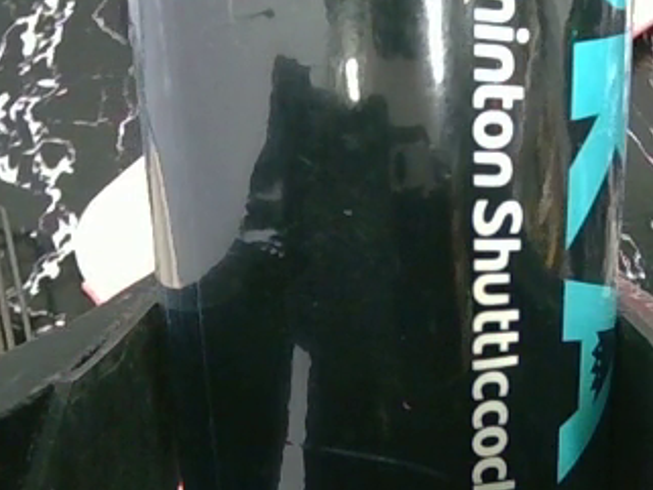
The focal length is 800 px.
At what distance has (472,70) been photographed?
0.083 meters

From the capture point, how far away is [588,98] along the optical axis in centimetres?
8.9

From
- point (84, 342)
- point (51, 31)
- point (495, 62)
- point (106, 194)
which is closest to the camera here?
point (495, 62)

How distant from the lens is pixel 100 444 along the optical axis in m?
0.103

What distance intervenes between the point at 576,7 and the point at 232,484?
73 mm

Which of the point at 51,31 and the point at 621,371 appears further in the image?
the point at 51,31

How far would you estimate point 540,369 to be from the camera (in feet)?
0.315

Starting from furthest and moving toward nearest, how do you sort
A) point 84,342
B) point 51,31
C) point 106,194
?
point 51,31
point 106,194
point 84,342

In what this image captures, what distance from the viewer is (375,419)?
0.311ft

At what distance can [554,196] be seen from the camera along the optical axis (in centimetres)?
9.0

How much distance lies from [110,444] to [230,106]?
47 mm

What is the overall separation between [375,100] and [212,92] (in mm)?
19

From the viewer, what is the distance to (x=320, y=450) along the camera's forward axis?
9.8cm

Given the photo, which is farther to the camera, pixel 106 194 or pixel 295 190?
pixel 106 194

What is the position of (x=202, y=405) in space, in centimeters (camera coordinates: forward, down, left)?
(10.7, 2.1, 1.6)

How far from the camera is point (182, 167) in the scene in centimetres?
9.7

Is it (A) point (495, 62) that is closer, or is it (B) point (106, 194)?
(A) point (495, 62)

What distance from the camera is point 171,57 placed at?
93 millimetres

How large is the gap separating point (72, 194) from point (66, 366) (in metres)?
0.442

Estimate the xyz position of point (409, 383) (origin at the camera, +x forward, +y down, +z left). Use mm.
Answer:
(93, 16, -10)

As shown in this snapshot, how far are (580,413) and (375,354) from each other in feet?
0.100

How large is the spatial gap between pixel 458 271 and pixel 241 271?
0.026m

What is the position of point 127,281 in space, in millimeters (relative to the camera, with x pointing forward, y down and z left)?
(429, 18, 103)
